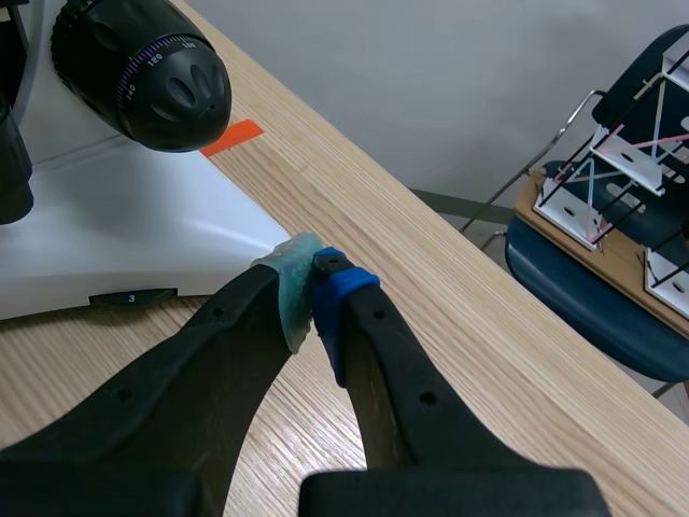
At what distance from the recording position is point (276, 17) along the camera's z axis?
88.9 centimetres

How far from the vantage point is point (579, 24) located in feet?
3.106

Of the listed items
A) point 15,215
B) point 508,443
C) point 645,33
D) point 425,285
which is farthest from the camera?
point 645,33

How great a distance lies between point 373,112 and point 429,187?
33.7cm

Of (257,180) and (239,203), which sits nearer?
(239,203)

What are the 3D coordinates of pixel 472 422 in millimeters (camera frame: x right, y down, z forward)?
(18, 25, 63)

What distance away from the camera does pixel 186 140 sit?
0.546 ft

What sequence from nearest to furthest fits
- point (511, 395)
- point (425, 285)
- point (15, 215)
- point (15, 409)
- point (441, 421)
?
point (441, 421), point (15, 215), point (15, 409), point (511, 395), point (425, 285)

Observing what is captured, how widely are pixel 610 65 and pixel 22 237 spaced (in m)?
1.233

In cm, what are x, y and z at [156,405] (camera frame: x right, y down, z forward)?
(-3.0, 2.3, 6.4)

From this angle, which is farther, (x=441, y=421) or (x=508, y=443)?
(x=508, y=443)

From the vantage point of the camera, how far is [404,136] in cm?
119.0

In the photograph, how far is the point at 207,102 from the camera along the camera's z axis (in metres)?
0.162

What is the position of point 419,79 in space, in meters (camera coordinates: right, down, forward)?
(0.171, -0.448, 1.060)

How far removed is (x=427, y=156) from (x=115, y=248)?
1135 mm

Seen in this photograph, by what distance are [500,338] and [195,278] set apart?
22.0 centimetres

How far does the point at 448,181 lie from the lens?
1.324 m

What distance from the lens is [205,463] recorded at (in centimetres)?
7.8

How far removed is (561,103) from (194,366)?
125.3cm

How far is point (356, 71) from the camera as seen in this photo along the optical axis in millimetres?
1026

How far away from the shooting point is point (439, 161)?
1262 millimetres

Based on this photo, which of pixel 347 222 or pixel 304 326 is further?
pixel 347 222

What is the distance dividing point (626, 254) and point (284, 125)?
86.9cm
